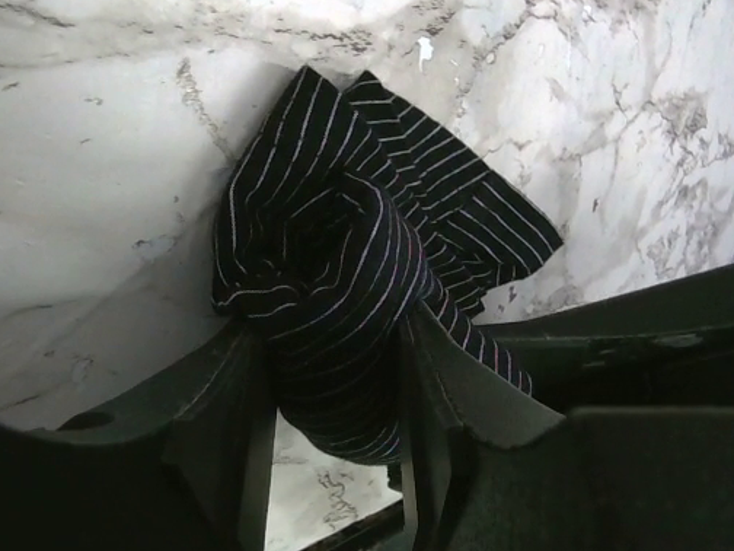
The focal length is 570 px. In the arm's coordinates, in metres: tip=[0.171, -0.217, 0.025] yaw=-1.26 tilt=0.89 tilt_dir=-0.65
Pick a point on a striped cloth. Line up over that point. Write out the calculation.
Striped cloth: pixel (360, 213)
Going straight down, the gripper lands at: (295, 288)
Error right in the image ≈ 0.003 m
Error up in the image ≈ 0.027 m
Image right, in the arm's axes = (cos(yaw), sin(yaw)) = (cos(-1.26), sin(-1.26)) = (0.306, -0.952)
Image up, in the arm's axes = (-sin(yaw), cos(yaw)) = (0.952, 0.306)
Move = error right × image right + error up × image up = 0.003 × (0.306, -0.952) + 0.027 × (0.952, 0.306) = (0.027, 0.005) m
Goal = tip + move = (0.171, -0.217) + (0.027, 0.005) = (0.198, -0.212) m
Distance to move = √(0.027² + 0.005²) = 0.027 m
Lined up before moving (within 0.02 m)? 0.027 ≥ 0.02, so no
